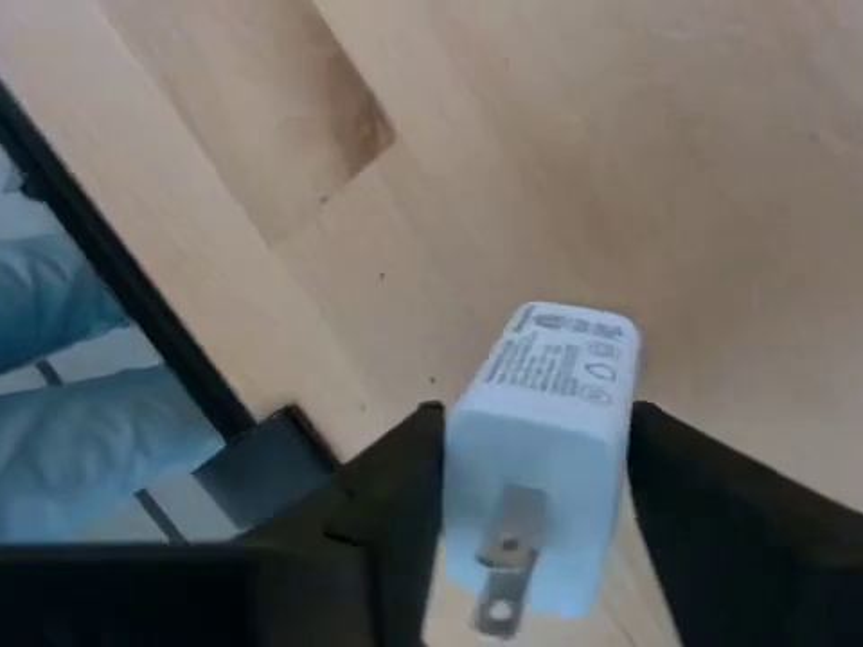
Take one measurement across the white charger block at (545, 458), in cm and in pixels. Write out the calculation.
Actual size ≈ 2.6 cm
Opposite edges: (446, 446), (624, 468)
Size in pixels = √((624 − 446)² + (468 − 446)²) = 179 px
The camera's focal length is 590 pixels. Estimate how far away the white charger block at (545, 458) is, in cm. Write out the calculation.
Distance = focal length × actual size / size in pixels = 590 × 2.6 / 179 = 8.6 cm
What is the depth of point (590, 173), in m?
0.111
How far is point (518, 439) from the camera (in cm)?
8.3
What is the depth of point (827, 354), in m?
0.108
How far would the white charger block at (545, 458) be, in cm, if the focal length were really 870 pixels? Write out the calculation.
Distance = focal length × actual size / size in pixels = 870 × 2.6 / 179 = 12.6 cm
